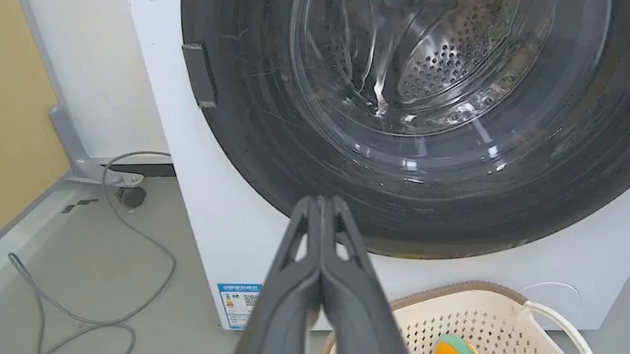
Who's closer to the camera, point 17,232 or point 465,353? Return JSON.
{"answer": "point 465,353"}

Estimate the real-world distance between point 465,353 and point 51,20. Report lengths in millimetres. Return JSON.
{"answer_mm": 1086}

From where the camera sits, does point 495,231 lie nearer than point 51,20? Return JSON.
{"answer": true}

